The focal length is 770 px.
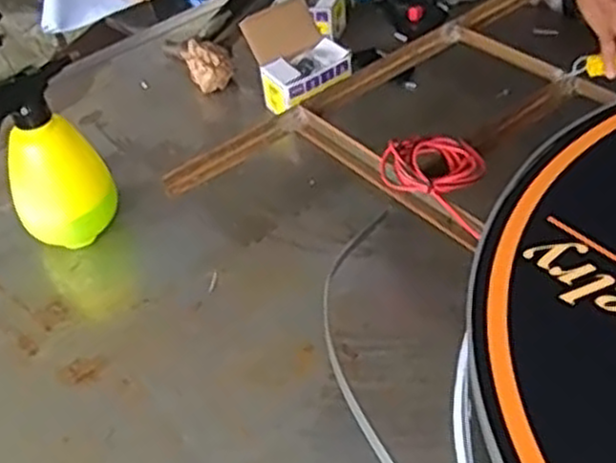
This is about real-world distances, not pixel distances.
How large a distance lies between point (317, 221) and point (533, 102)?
1.154 ft

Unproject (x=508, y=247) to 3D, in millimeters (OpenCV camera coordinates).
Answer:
(209, 17, 809)

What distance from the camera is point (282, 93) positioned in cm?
125.2

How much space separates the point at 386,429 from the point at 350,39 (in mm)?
882

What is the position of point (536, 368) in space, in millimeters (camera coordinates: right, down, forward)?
(209, 126, 709)

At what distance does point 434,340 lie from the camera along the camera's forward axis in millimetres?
937

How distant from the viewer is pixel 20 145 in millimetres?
1004

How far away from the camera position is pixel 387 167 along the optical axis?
1.023 metres

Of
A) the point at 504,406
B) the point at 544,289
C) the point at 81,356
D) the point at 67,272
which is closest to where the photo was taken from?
the point at 504,406

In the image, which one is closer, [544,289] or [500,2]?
[544,289]

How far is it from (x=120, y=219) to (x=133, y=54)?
1.585ft

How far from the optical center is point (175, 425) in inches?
34.55

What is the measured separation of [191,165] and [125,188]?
240 mm

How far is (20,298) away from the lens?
41.45 inches

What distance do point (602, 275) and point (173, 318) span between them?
52.5 centimetres

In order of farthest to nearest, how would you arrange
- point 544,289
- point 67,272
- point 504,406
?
point 67,272
point 544,289
point 504,406

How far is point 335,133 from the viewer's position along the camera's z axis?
1125 millimetres

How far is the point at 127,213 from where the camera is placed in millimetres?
1158

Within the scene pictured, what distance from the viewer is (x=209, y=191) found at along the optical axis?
1203 millimetres

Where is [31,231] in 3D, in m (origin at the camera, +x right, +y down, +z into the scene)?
(-0.389, -0.001, 1.061)

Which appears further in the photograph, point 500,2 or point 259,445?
point 500,2

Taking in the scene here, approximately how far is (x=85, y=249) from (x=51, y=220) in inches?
3.31

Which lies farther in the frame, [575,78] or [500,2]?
[500,2]
